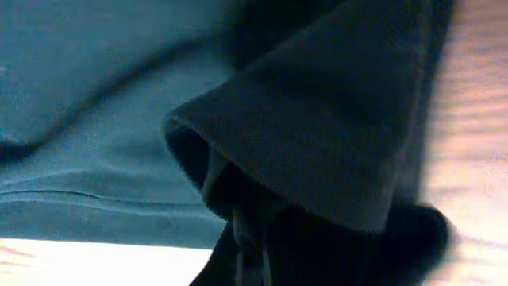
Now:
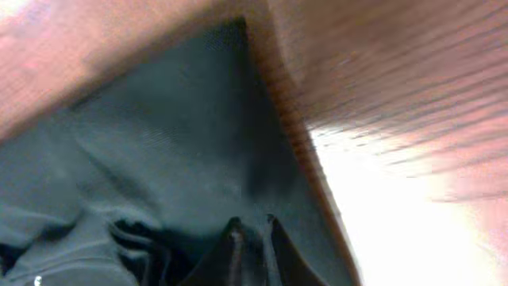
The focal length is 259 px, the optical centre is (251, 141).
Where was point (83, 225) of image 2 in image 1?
[51, 146]
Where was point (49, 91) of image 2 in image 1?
out of view
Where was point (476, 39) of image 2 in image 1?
out of view
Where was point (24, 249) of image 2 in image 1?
out of view
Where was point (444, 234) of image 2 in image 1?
[477, 192]
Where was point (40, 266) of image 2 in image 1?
out of view
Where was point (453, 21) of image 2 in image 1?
out of view
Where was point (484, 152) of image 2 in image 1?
out of view
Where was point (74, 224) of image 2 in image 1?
[33, 143]
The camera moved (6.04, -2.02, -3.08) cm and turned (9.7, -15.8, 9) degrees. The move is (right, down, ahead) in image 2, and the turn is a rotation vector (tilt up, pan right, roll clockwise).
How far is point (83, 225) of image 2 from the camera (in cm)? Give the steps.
Match in image 1: (51, 146)
Lens distortion: small
Without the rotation = (51, 146) rotated by (-9.7, 15.8, -9) degrees = (149, 209)
Disparity in x = 149 - 83 = 66 px
Pixels from centre = 149 - 251 = -102 px
Depth = (focal length * move right - pixels from centre * move ahead) / disparity = (259 * 6.04 - (-102) * (-3.08)) / 66 = (1564.36 - 314.16) / 66 = 1250.2 / 66 = 18.9 cm
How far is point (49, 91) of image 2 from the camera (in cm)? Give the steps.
Match in image 1: out of view, so can't triangulate
Estimated depth ≈ 16.7 cm
